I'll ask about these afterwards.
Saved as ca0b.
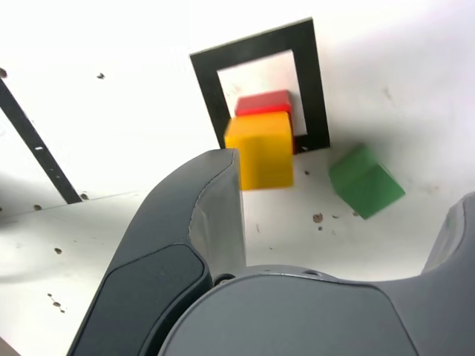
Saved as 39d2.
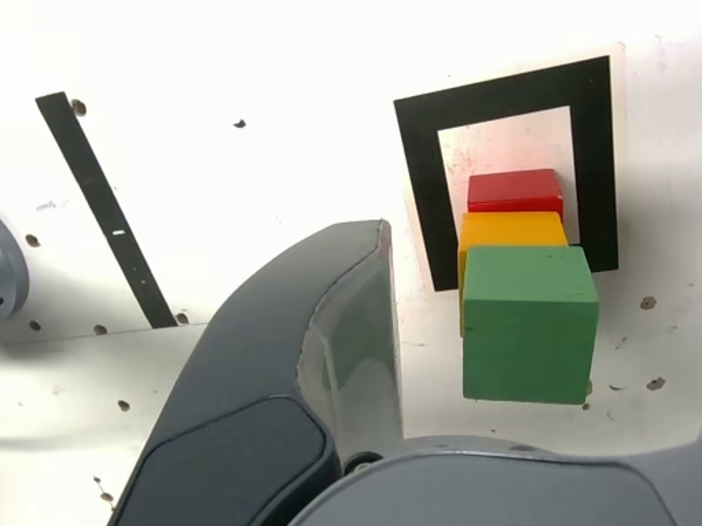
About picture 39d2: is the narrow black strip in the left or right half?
left

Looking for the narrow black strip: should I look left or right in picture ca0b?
left

